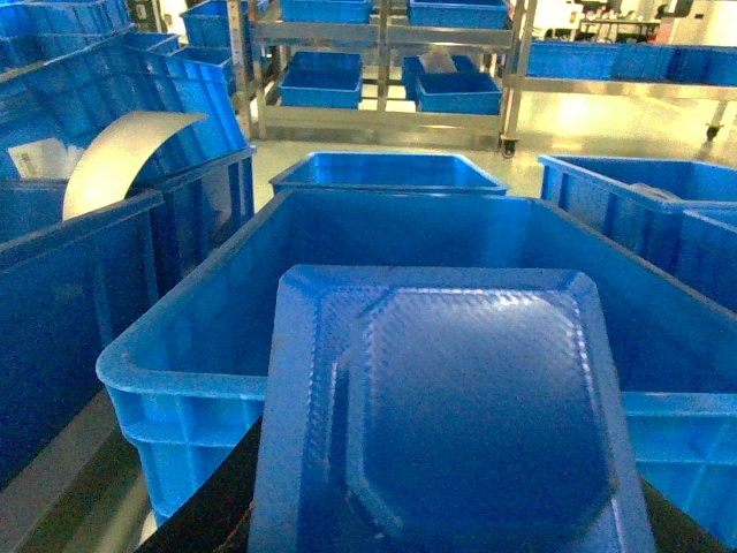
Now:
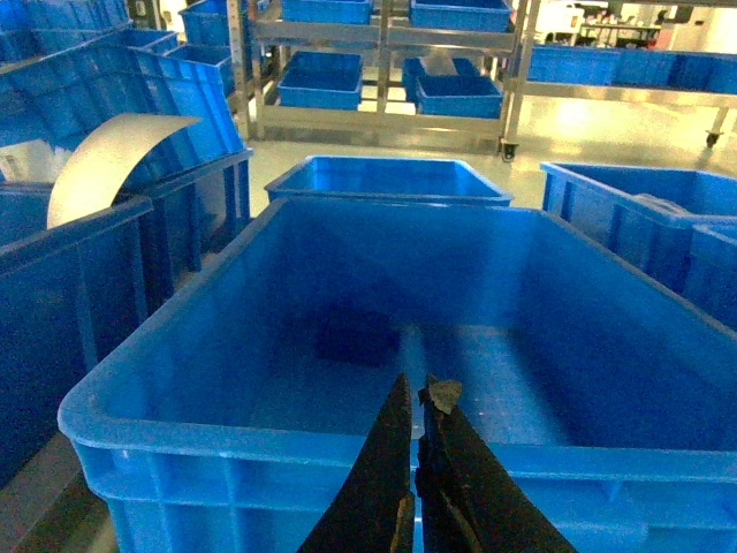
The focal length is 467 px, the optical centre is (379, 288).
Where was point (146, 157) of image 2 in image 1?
[156, 152]
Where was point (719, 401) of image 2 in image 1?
[697, 364]
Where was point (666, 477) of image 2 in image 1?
[634, 413]
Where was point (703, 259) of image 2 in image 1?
[693, 242]
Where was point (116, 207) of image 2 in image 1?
[129, 200]
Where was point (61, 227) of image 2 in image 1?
[77, 219]
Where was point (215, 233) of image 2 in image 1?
[222, 227]
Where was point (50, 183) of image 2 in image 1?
[64, 179]
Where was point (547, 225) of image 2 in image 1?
[542, 211]
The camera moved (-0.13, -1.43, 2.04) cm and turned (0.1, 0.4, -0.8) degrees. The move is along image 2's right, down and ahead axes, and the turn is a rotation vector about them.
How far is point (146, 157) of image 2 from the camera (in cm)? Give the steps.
Match in image 1: (156, 152)
Lens distortion: small
With the camera's turn undone = (156, 152) rotated by (-0.1, -0.4, 0.8) degrees = (154, 149)
Disparity in x = 154 - 146 = 8 px, too small to triangulate
Depth ≈ 57.0 cm
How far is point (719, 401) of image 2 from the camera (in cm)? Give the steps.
Match in image 1: (697, 364)
Lens distortion: small
With the camera's turn undone = (697, 364) rotated by (-0.1, -0.4, 0.8) degrees = (691, 369)
Disparity in y = 369 - 401 = -32 px
Pixels from centre = 369 - 288 = 81 px
Depth = (focal length × move down - pixels from centre × move ahead) / disparity = (467 × (-1.43) - 81 × 2.04) / (-32) = (-667.81 - 165.24) / (-32) = -833.05 / (-32) = 26.0 cm
